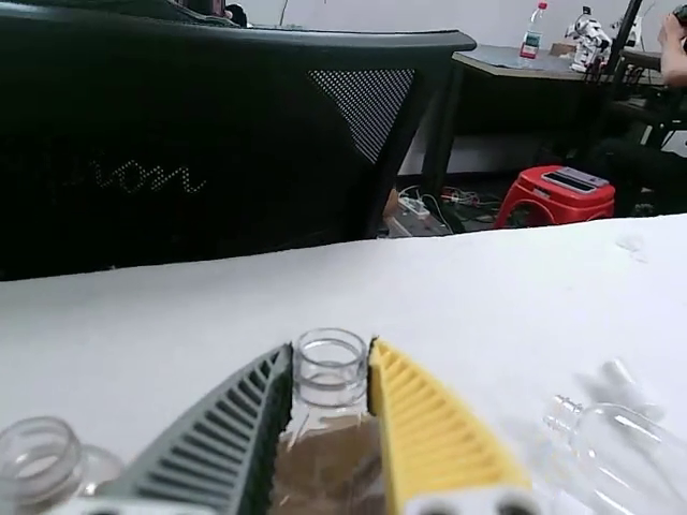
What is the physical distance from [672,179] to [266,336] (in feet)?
5.883

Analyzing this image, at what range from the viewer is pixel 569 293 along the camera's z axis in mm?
423

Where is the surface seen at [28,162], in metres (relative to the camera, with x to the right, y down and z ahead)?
(-0.298, -0.092, 0.459)

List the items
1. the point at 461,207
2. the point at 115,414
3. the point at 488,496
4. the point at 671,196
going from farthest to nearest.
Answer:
the point at 461,207, the point at 671,196, the point at 115,414, the point at 488,496

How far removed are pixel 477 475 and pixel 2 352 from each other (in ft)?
1.011

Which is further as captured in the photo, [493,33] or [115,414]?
[493,33]

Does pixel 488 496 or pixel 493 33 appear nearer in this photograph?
pixel 488 496

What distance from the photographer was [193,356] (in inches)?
12.05

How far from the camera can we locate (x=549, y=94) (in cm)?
254.9

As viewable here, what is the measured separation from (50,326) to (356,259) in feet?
0.778

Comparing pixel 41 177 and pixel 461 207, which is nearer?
pixel 41 177

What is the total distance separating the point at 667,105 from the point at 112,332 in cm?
205.3

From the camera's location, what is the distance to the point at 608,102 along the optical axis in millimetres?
1885

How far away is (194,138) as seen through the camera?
0.467 meters

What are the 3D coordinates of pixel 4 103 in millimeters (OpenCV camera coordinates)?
(-281, -130, 402)

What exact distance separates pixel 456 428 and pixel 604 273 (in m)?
0.427

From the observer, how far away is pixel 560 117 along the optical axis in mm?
2648

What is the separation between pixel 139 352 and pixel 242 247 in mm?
294

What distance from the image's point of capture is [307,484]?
0.138 metres

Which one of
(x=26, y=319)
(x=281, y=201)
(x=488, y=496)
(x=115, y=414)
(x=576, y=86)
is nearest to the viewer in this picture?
(x=488, y=496)

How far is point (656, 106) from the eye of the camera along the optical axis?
1.796m

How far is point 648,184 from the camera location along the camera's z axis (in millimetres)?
1687

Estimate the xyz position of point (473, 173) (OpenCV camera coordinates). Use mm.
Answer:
(767, -506, 2848)
